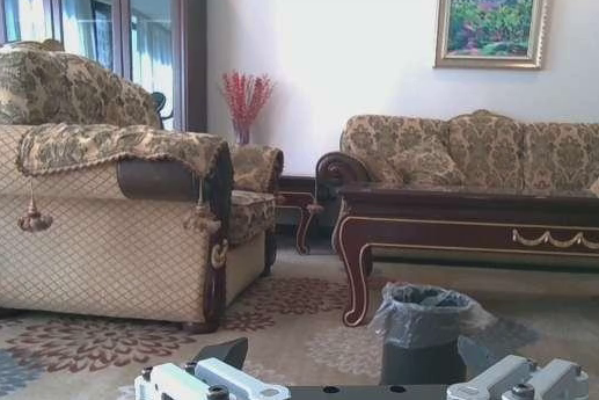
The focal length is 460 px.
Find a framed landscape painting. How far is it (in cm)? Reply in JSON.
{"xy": [491, 20], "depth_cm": 329.3}
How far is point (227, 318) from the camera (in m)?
1.684
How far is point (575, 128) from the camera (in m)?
3.106
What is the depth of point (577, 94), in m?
3.331
